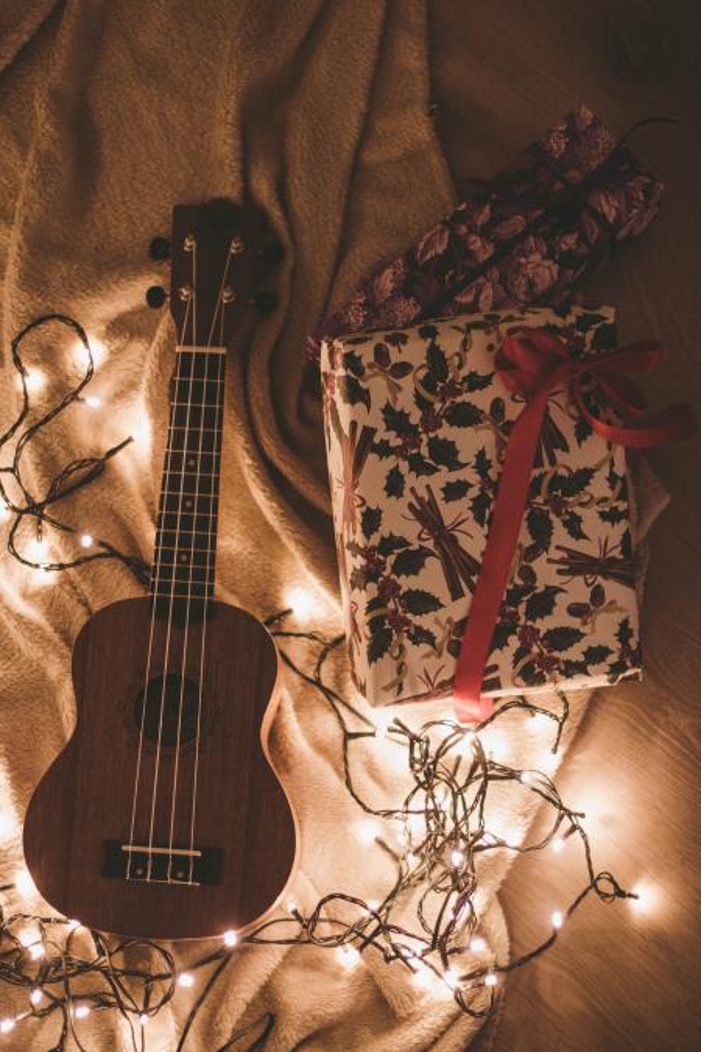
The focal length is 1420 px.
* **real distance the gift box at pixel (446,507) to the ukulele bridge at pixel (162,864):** 32 centimetres.
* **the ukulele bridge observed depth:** 99 centimetres.
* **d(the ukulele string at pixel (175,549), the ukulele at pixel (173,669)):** 9 centimetres.
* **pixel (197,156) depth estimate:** 110 centimetres.
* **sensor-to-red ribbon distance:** 96 centimetres.
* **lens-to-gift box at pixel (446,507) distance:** 97 centimetres.
